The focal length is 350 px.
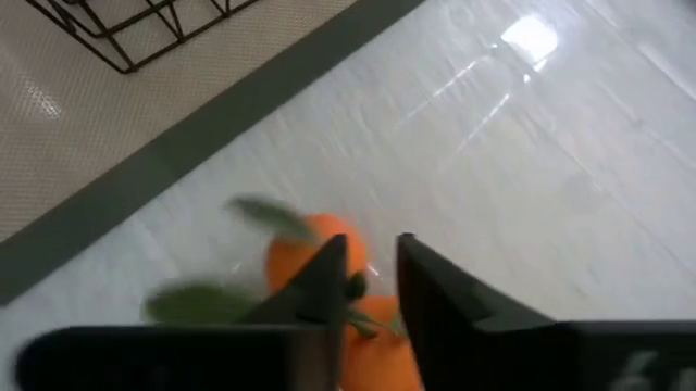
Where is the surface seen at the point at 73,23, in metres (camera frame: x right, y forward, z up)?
(-0.148, 0.190, 0.092)

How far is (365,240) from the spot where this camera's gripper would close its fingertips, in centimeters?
6.9

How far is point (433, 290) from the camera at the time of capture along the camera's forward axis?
7.2 centimetres

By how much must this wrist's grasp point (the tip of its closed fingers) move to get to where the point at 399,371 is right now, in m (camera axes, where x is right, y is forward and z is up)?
(0.010, 0.022, -0.049)

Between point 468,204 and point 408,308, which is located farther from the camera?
point 468,204

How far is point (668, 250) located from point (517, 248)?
3.57 inches

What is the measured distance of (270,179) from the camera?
18.2 cm

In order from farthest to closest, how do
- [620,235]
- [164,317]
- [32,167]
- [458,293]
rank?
[620,235] > [32,167] > [164,317] > [458,293]

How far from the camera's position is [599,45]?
0.23 m

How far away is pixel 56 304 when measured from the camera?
156 mm

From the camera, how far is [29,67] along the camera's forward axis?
0.18m

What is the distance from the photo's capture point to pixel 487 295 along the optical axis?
0.222 feet

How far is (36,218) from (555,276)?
258 millimetres

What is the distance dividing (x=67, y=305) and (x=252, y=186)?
0.10 m

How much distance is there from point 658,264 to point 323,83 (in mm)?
212

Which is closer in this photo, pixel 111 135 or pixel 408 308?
pixel 408 308

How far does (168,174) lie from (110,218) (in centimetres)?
3.3

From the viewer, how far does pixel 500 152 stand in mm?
200

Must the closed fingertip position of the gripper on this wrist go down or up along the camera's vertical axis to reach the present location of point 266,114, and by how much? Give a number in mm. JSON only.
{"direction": "up", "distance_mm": 61}

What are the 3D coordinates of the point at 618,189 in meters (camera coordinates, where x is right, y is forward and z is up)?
(0.157, 0.202, 0.002)

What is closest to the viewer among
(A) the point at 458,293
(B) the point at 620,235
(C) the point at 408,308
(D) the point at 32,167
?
(A) the point at 458,293

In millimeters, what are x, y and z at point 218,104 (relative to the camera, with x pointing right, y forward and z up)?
(-69, 189, 47)

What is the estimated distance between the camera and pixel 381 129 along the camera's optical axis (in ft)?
0.64

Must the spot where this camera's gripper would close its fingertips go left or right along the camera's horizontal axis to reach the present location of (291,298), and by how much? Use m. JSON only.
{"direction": "left", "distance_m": 0.021}

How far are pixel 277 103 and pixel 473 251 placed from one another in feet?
0.43

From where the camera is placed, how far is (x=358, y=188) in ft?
0.61

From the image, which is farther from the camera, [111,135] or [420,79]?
[420,79]
